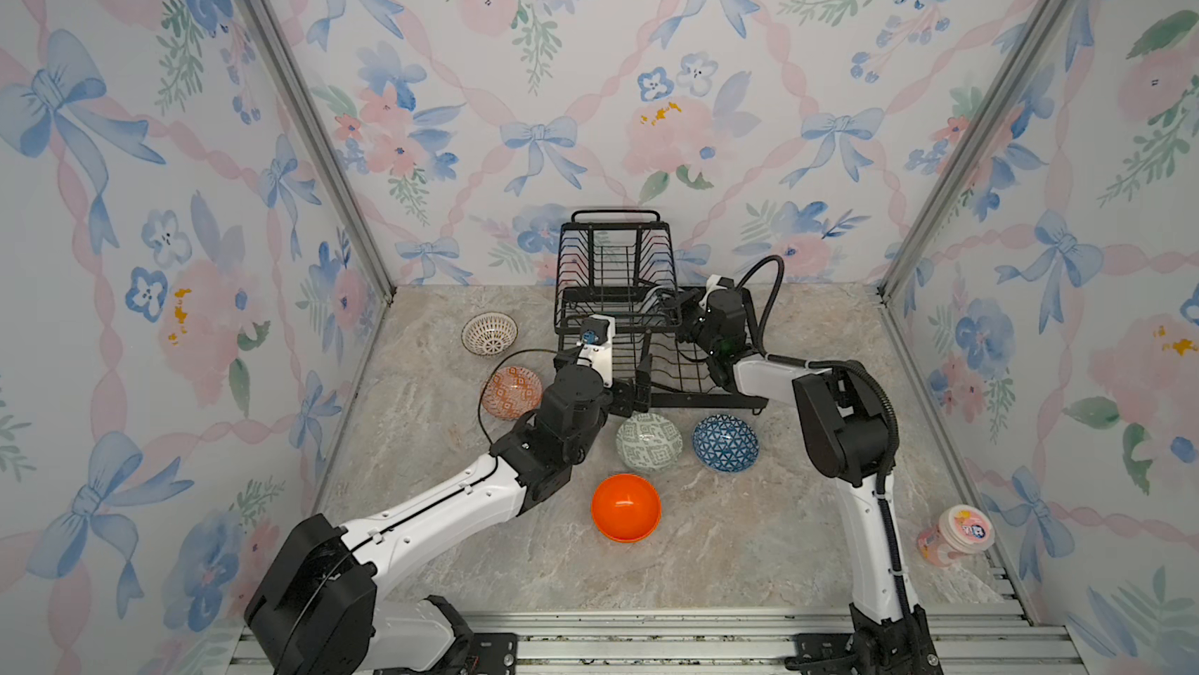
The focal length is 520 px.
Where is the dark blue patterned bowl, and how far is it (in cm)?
(727, 444), 96.3 cm
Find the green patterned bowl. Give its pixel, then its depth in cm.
(649, 443), 96.1 cm
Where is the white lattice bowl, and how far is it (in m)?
(491, 334), 1.116 m
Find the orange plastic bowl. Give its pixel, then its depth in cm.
(626, 508), 86.5 cm
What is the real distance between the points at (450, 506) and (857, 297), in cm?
104.6
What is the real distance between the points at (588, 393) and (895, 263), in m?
0.940
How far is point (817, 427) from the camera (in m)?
0.629
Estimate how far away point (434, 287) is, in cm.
123.0
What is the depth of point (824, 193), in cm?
106.3
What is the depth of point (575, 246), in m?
0.944
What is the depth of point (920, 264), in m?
1.151
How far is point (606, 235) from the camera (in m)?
1.159
